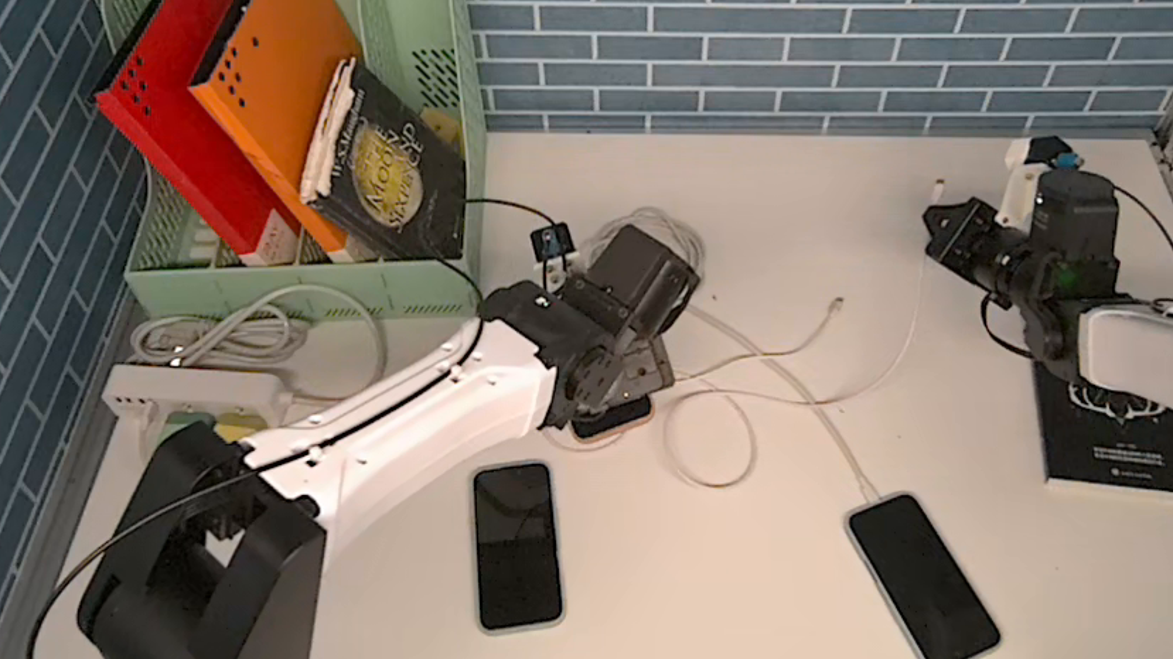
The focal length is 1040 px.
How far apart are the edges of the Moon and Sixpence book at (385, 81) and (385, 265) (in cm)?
17.8
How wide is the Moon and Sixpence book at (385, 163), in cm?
18.9
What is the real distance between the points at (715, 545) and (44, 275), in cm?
67.9
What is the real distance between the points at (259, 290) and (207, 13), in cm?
26.6
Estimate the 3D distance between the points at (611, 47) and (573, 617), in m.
0.61
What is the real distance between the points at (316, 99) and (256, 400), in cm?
28.4
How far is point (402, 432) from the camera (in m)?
0.53
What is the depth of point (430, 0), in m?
1.06
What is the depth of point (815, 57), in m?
1.18
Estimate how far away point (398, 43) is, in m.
1.11
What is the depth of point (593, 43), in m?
1.17
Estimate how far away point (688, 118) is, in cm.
125.9
